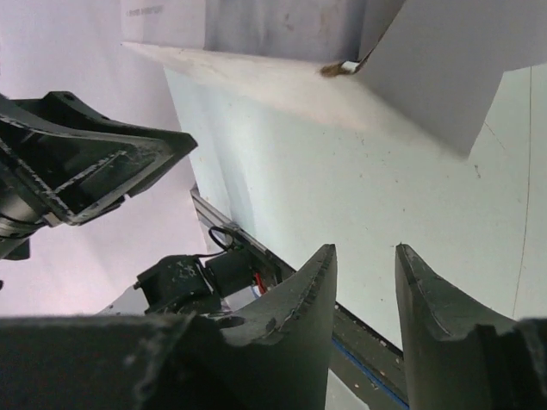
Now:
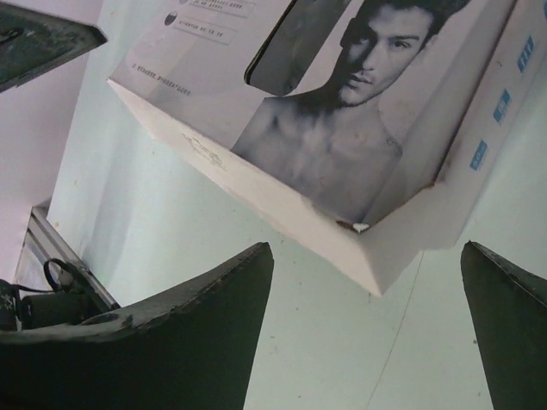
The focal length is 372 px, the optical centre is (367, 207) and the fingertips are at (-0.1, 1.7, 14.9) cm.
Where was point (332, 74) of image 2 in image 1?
out of view
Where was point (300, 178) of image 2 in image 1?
[267, 35]
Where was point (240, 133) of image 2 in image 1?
[204, 19]
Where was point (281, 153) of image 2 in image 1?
[241, 16]
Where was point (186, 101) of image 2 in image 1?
[162, 18]
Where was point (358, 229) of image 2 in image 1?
[351, 68]
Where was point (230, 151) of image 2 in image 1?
[206, 50]
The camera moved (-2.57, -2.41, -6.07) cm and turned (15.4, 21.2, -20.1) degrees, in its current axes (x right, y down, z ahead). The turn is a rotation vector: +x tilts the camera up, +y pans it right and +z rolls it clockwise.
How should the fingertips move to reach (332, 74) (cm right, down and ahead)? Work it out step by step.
In image 1: out of view, so can't triangulate
Estimated depth ≈ 18.0 cm
Right of the camera = (x - centre x) · depth / focal length = (332 - 367) · 18.0 / 372 = -1.7 cm
Down from the camera = (y - centre y) · depth / focal length = (74 - 207) · 18.0 / 372 = -6.4 cm
Offset = (right, down, depth) - fingertips = (-1.7, -6.4, 18.0) - (-0.1, 1.7, 14.9) = (-1.6, -8.1, 3.1) cm
Would closing now pinch that exact spot? no
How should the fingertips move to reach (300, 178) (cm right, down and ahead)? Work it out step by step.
In image 1: (267, 35)
Lens distortion: small
Corrected for the turn = (267, 35) rotated by (-15.4, -21.2, 20.1) degrees = (174, 80)
Parallax in x = 174 - 300 = -126 px
Pixels from centre = 174 - 367 = -193 px
Depth = (focal length · move right - pixels from centre · move ahead) / parallax = (372 · (-2.57) - (-193) · (-6.07)) / (-126) = (-956.04 - 1171.51) / (-126) = -2127.55 / (-126) = 16.9 cm
Right of the camera = (x - centre x) · depth / focal length = (300 - 367) · 16.9 / 372 = -3.0 cm
Down from the camera = (y - centre y) · depth / focal length = (178 - 207) · 16.9 / 372 = -1.3 cm
Offset = (right, down, depth) - fingertips = (-3.0, -1.3, 16.9) - (-0.1, 1.7, 14.9) = (-2.9, -3.0, 2.0) cm
Would closing now pinch that exact spot? no
